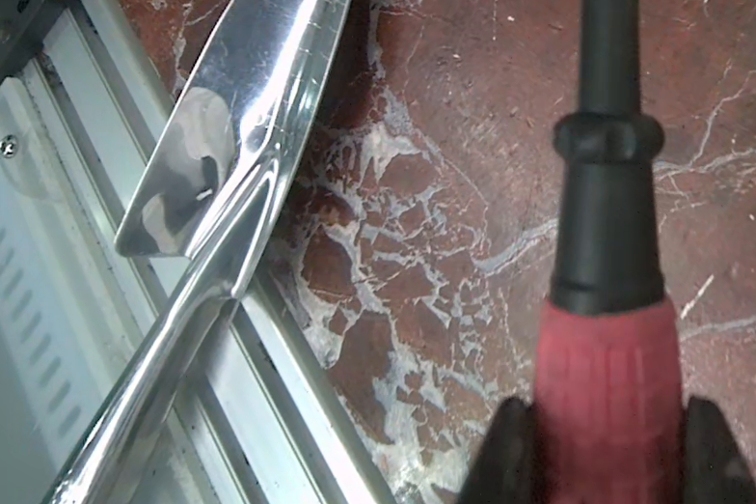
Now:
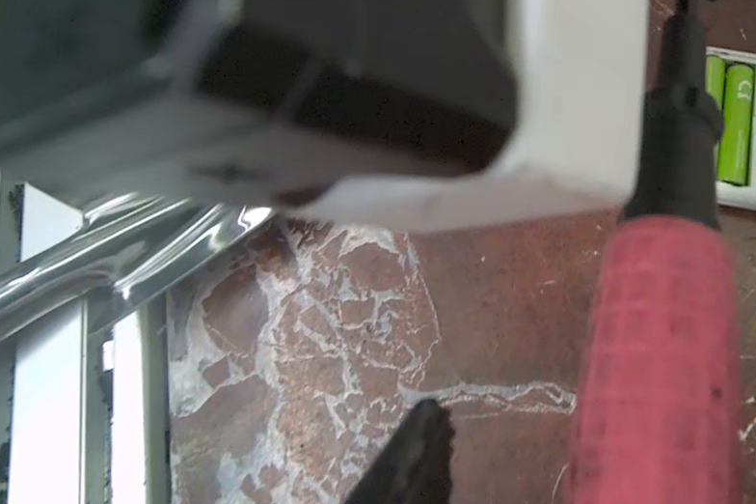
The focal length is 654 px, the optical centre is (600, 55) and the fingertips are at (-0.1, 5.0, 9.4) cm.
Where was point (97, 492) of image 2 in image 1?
[307, 446]
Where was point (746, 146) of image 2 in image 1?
out of view
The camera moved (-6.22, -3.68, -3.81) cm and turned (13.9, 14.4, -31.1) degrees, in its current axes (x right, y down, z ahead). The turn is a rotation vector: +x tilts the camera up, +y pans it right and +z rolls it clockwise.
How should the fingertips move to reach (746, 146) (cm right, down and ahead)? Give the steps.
Same point in image 1: out of view, so can't triangulate
Depth by eye ≈ 23.7 cm
Right of the camera ≈ 5.3 cm
Down from the camera ≈ 3.1 cm
Offset = (right, down, depth) - fingertips = (5.3, 3.1, 23.7) - (-0.1, 5.0, 9.4) = (5.4, -1.9, 14.3) cm
Between the fingers? no
